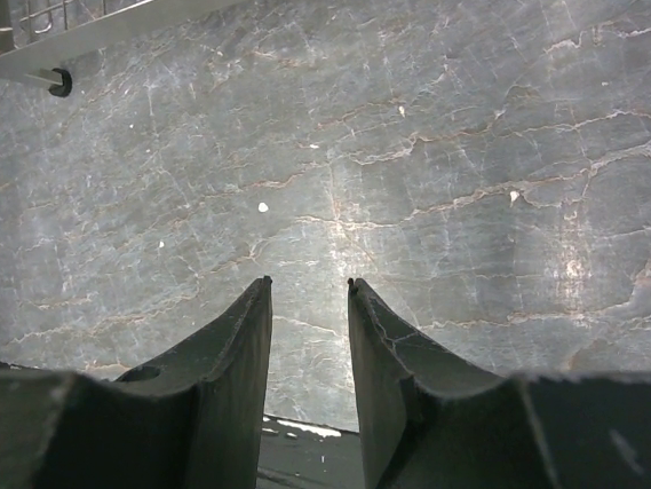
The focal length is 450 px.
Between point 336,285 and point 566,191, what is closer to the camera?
point 566,191

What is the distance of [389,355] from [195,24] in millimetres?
308

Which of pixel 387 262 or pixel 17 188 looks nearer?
pixel 387 262

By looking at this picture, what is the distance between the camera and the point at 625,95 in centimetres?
21.7

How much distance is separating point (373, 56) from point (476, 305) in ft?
0.515

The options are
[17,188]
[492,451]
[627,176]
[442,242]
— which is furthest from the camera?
[17,188]

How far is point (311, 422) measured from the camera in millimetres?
307

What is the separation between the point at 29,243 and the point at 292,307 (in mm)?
285

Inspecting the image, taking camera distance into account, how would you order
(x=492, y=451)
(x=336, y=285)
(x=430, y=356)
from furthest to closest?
(x=336, y=285)
(x=430, y=356)
(x=492, y=451)

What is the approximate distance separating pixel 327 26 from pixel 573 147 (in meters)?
0.158

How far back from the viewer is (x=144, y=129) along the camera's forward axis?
0.342 meters

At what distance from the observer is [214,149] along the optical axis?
0.317 meters

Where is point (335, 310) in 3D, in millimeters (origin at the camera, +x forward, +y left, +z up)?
(291, -7, -43)

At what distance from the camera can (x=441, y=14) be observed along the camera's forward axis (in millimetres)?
247

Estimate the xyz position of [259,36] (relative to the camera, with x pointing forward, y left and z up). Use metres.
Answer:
(0.294, 0.044, 0.138)

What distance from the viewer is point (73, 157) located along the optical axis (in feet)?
1.236

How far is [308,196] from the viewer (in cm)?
29.1

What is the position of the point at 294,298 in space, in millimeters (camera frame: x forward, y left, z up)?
(303, 21, -36)

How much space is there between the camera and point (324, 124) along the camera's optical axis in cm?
28.1

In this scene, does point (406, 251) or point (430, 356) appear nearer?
point (430, 356)

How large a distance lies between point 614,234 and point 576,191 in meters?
0.028

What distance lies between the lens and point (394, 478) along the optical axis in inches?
2.83

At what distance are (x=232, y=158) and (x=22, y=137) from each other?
0.779ft
